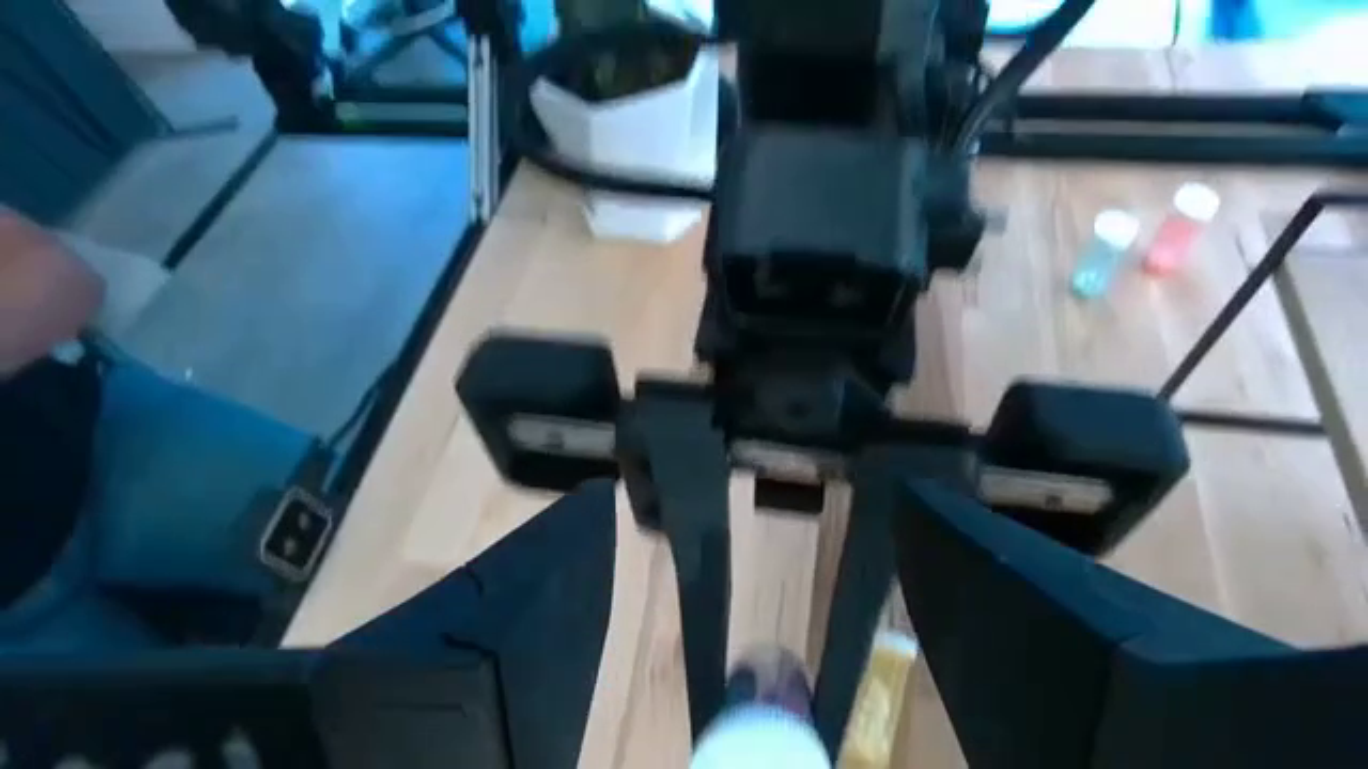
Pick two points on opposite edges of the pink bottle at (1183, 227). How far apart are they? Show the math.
True size ≈ 6.6 cm
Opposite edges: (1161, 273), (1204, 187)
Size in the image = √((1204 - 1161)² + (273 - 187)²) = 96 px
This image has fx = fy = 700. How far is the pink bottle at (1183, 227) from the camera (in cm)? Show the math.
Distance from the camera = focal length × true size / size in the image = 700 × 6.6 / 96 = 48.1 cm
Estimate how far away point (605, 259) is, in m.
0.580
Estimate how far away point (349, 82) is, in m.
0.730
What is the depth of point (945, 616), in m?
0.087
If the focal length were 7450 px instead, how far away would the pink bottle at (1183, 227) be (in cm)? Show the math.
Distance from the camera = focal length × true size / size in the image = 7450 × 6.6 / 96 = 512.2 cm
